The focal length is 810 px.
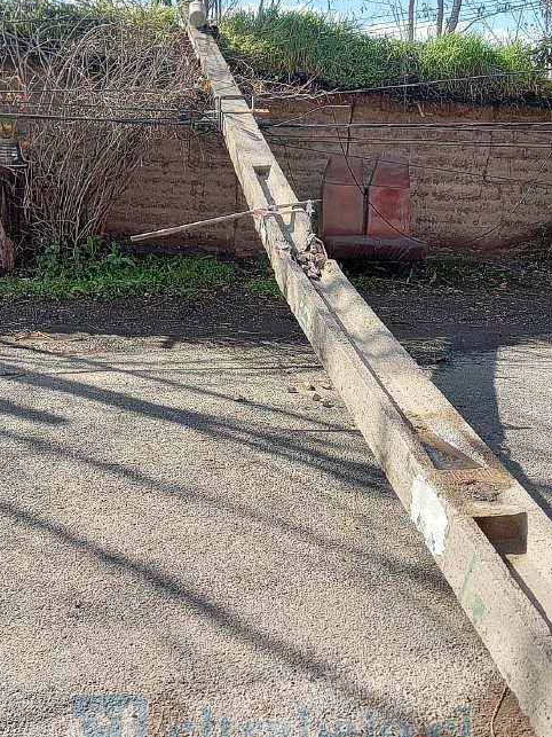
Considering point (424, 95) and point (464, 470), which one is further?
point (424, 95)

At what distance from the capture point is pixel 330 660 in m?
2.70

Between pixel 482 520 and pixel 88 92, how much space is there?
583 centimetres

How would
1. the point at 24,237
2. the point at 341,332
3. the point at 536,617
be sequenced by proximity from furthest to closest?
1. the point at 24,237
2. the point at 341,332
3. the point at 536,617

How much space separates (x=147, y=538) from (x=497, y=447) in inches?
80.4

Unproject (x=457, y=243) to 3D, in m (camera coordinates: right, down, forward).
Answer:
(2.01, -1.39, 8.90)

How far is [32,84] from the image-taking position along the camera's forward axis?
724cm

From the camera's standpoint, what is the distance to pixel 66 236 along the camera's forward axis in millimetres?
7521

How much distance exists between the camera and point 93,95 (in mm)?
7115

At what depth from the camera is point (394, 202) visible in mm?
7851

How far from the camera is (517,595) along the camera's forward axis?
7.30ft

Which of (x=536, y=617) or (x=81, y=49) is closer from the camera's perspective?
(x=536, y=617)

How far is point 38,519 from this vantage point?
3.45 metres

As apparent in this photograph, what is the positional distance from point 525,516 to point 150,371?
3.10 m

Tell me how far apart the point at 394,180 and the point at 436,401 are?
15.8 feet

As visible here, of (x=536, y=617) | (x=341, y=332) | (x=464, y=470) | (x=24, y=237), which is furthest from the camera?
(x=24, y=237)

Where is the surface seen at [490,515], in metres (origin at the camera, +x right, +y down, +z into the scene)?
(0.72, 0.49, 2.70)

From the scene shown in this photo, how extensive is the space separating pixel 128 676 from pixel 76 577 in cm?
61

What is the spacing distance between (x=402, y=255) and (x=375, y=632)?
528 centimetres

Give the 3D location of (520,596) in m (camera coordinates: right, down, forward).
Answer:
(0.67, 0.63, 2.22)

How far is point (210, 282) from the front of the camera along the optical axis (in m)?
7.49

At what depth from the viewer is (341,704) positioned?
8.21 feet

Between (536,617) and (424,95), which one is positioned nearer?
(536,617)
